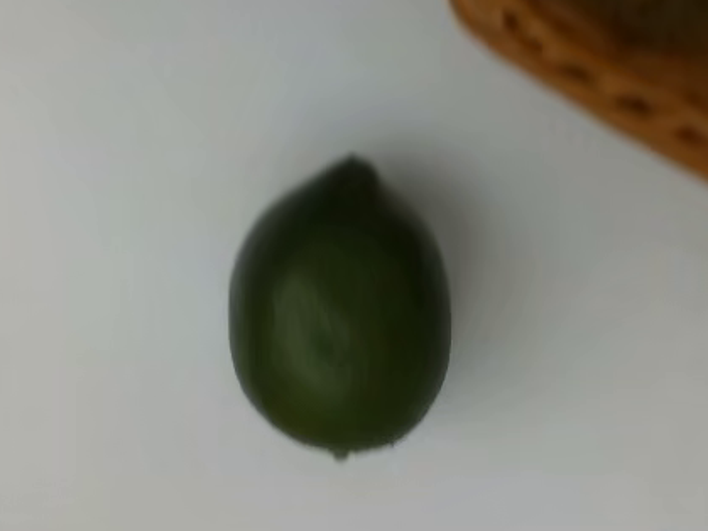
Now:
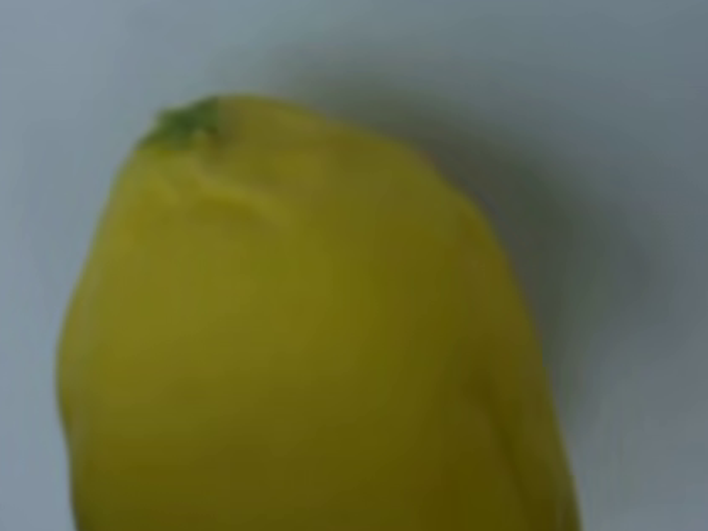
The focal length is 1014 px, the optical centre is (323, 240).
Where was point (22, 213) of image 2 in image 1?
out of view
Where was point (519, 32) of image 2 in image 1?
out of view
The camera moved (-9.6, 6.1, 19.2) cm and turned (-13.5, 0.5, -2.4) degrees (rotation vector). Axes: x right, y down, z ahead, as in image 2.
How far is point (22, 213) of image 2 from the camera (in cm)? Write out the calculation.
Match in image 1: out of view, so can't triangulate
Depth by eye: about 16.2 cm
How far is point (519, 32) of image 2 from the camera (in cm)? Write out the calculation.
Match in image 1: out of view, so can't triangulate
Depth by eye: about 14.5 cm
